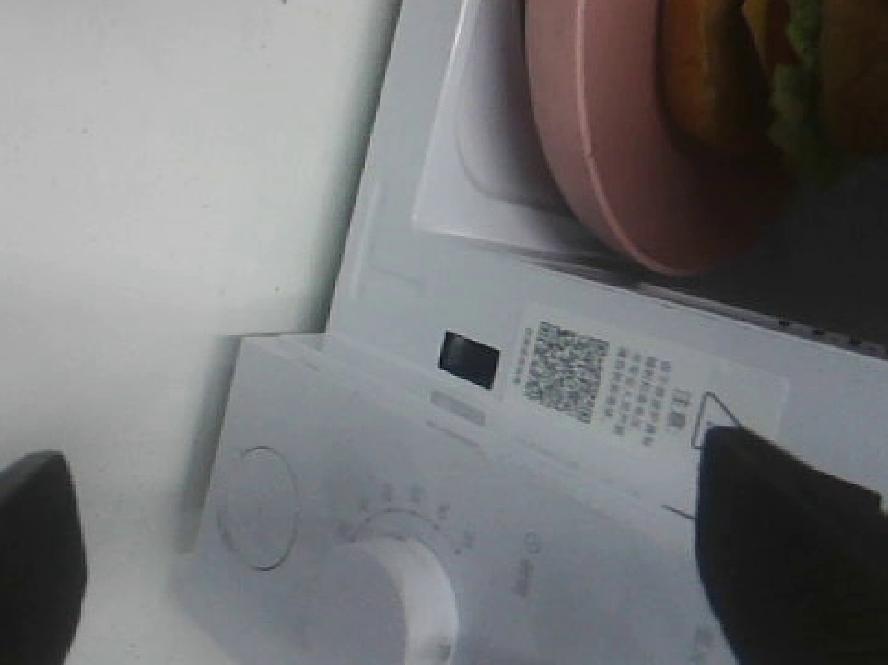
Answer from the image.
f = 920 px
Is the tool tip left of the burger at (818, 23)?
yes
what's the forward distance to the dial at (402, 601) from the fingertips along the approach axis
2.8 inches
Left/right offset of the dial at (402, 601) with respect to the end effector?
right: 0.3 inches
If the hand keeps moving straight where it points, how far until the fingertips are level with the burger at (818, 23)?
7.6 inches
